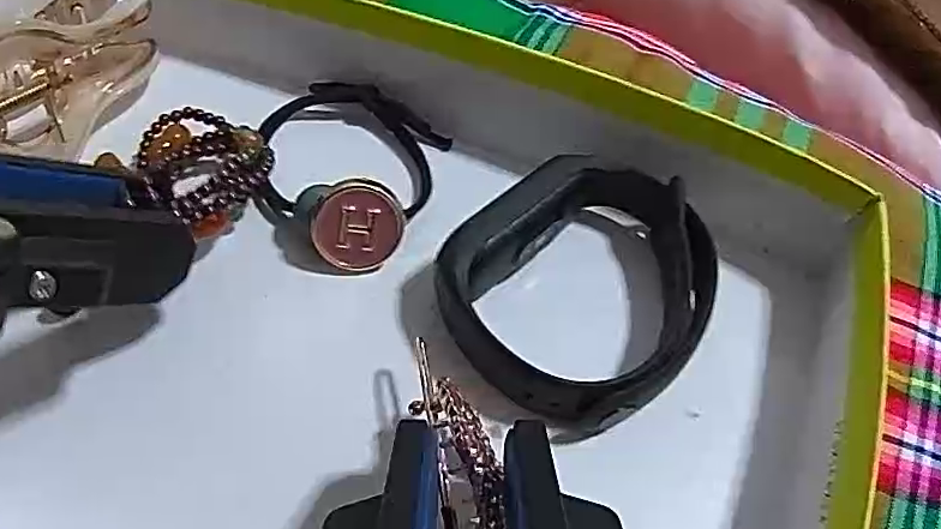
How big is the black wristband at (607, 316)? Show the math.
True size ≈ 5.4 cm
Edges: (512, 187), (661, 389)
Size in the image = √((661 - 512)² + (389 - 187)²) = 251 px
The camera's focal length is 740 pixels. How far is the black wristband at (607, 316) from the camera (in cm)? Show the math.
Depth = focal length × true size / size in the image = 740 × 5.4 / 251 = 15.9 cm
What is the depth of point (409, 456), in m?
0.107
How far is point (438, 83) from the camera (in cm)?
19.0
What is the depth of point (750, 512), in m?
0.136
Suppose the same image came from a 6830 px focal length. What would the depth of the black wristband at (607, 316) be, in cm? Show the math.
Depth = focal length × true size / size in the image = 6830 × 5.4 / 251 = 146.9 cm
